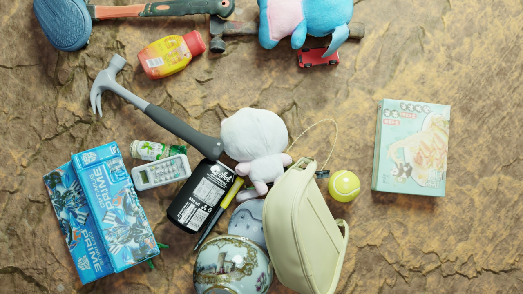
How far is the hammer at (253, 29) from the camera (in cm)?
79.6
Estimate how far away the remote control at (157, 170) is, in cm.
74.6
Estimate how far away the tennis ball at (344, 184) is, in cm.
76.6
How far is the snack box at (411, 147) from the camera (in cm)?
78.9
